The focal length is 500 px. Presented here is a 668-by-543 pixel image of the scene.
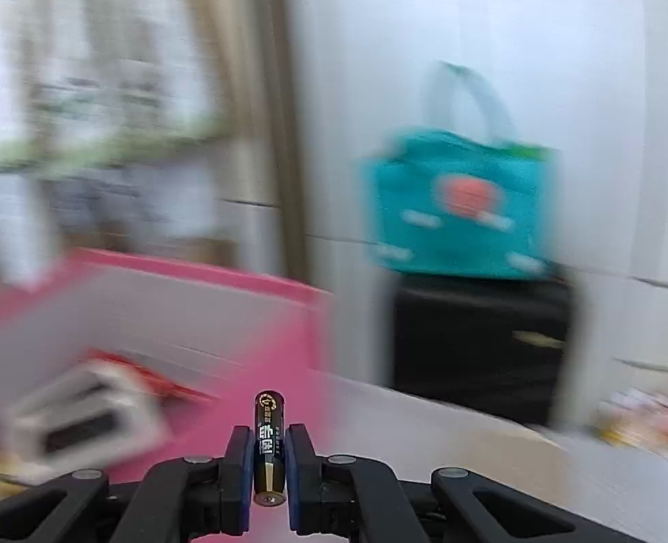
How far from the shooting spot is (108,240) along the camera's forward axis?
1.59 m

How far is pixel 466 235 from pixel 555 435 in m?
0.53

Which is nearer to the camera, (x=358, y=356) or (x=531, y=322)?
(x=531, y=322)

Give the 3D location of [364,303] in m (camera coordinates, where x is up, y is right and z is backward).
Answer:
(-0.073, 0.071, -1.156)

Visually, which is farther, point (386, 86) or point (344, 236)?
point (344, 236)

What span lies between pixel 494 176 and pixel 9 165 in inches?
33.77

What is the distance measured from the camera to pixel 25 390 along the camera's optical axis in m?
0.32

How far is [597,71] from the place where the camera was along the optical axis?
779mm

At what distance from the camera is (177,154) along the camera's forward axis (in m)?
1.14

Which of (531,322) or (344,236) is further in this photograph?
(344,236)

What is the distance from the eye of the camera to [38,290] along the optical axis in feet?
1.08

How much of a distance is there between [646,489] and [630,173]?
2.411 ft

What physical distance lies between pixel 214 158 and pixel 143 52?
0.35m

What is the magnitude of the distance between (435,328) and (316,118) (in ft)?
1.62

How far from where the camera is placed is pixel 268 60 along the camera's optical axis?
1.17 metres

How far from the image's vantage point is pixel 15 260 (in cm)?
92.1

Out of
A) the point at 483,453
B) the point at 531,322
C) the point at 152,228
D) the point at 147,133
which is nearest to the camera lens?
the point at 483,453

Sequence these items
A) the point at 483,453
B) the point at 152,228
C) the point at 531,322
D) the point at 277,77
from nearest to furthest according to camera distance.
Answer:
the point at 483,453
the point at 531,322
the point at 277,77
the point at 152,228

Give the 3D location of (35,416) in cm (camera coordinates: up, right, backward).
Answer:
(-9.8, -20.6, -29.7)

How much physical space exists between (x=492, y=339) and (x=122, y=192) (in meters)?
1.11

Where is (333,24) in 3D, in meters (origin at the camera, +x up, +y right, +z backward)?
(0.493, 0.012, -0.929)

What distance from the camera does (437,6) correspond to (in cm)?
84.4

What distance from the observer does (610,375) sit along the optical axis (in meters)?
0.98
